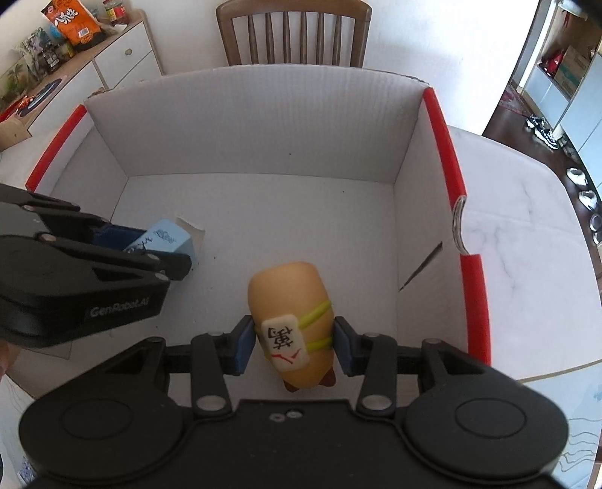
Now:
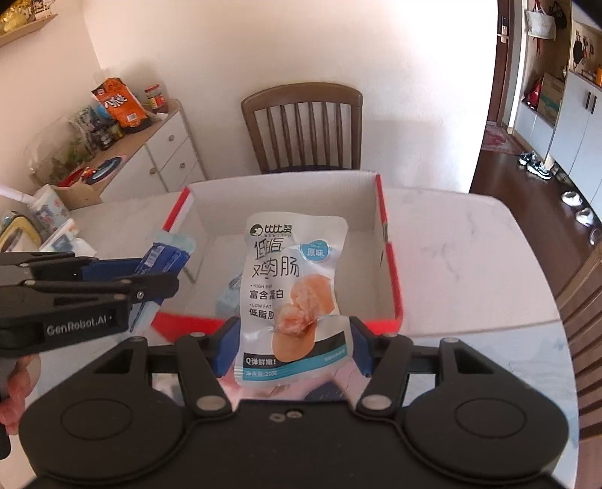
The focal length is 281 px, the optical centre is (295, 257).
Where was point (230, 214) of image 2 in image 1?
[151, 143]
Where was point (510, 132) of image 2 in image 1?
[519, 91]
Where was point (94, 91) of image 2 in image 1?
[44, 10]
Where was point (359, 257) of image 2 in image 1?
[369, 232]
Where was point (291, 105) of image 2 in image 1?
[280, 13]
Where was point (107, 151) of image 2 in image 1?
[53, 75]
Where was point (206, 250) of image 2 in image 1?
[120, 201]
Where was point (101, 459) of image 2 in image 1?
on the gripper
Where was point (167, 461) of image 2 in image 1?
on the gripper
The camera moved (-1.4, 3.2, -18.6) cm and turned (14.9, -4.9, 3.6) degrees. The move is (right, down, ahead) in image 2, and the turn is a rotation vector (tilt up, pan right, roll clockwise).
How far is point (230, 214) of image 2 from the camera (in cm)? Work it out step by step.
Same point in image 1: (151, 143)
Lens distortion: too large to triangulate
Depth by eye ≈ 43.3 cm
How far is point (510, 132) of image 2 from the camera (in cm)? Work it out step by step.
Same point in image 1: (519, 91)
Lens distortion: too large to triangulate
Depth by eye ≈ 203.4 cm
